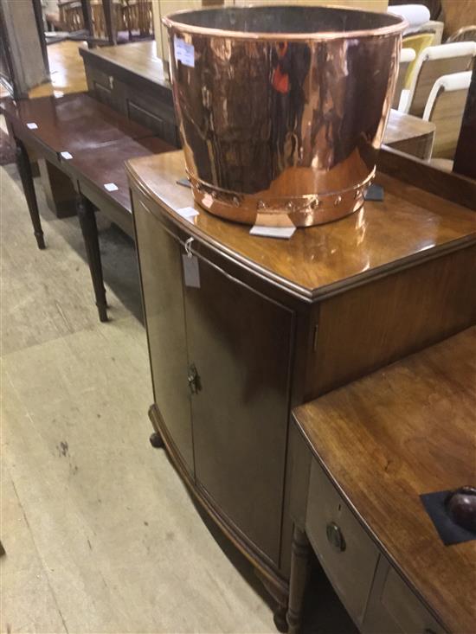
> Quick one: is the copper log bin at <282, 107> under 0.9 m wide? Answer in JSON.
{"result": true}
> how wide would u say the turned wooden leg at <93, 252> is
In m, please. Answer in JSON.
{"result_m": 0.05}
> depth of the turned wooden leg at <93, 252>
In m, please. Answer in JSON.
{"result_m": 3.54}
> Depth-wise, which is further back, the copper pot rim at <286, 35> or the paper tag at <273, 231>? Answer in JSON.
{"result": "paper tag"}
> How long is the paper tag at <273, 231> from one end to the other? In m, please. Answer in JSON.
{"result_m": 0.10}
